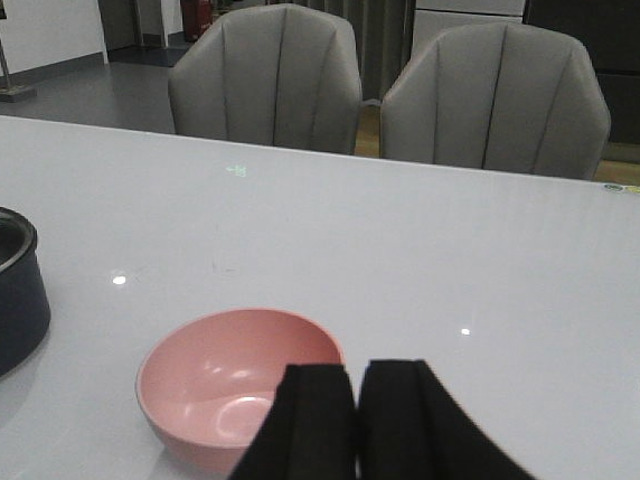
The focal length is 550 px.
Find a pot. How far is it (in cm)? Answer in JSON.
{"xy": [19, 313], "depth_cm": 42.2}
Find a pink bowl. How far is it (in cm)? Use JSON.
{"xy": [206, 384], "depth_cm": 40.7}
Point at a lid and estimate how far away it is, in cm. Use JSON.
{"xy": [12, 235], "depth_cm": 48.5}
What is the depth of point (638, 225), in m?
0.706
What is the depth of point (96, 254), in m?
0.599
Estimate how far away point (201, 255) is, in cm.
60.5
